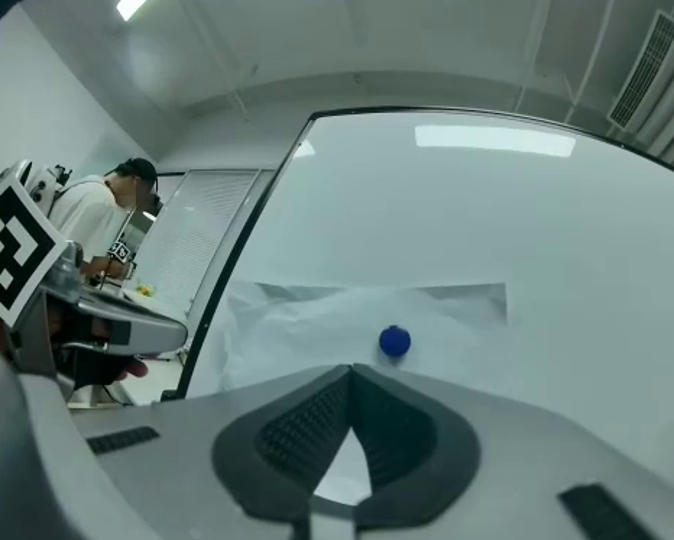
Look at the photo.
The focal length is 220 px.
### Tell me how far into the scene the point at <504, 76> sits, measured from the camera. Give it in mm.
Approx. 1075 mm.

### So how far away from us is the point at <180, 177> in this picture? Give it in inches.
Approx. 83.9 in.

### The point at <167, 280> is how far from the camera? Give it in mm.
Approx. 1558 mm.

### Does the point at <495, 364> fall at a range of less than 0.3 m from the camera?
Yes.

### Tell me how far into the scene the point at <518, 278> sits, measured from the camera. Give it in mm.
Approx. 182 mm.

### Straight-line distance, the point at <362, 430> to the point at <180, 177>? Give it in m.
Approx. 2.977 m.

